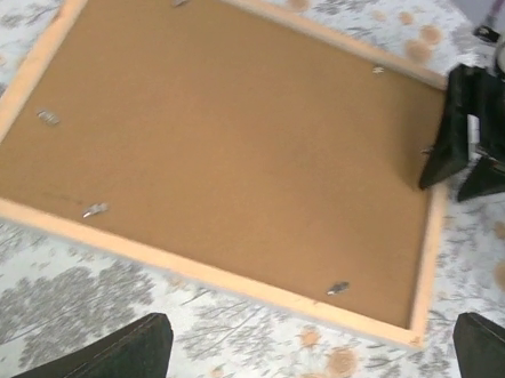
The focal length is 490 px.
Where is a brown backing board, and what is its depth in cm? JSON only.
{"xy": [240, 131], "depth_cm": 50.7}
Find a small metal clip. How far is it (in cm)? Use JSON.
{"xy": [46, 114], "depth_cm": 46.0}
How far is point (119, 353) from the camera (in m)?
0.108
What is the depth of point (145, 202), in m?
0.456
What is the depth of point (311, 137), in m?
0.527
